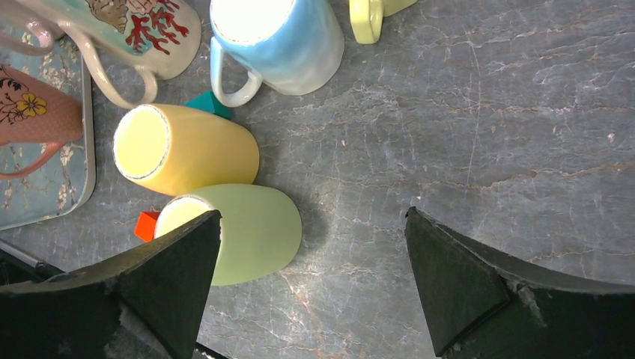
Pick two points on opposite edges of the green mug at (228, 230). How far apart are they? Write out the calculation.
Real span ~ 7.1 cm
Edges: (228, 184), (228, 284)
Span in pixels = 284 - 184 = 100 px
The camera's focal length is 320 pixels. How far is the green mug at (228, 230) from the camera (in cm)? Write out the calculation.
Distance = focal length * real span / span in pixels = 320 * 7.1 / 100 = 22.7 cm
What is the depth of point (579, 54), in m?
0.231
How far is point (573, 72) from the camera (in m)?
0.232
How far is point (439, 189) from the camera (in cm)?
25.6
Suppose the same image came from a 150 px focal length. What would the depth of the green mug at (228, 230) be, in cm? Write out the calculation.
Distance = focal length * real span / span in pixels = 150 * 7.1 / 100 = 10.7 cm
